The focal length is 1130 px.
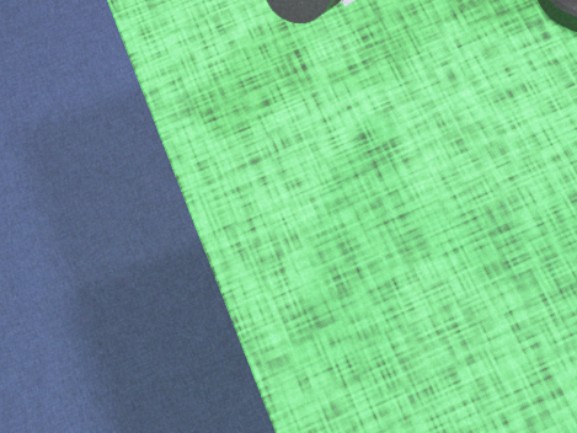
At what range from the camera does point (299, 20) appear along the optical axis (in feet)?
3.031

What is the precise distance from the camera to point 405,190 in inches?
43.59

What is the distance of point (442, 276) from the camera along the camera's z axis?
106.5cm

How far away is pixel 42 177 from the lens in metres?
1.894
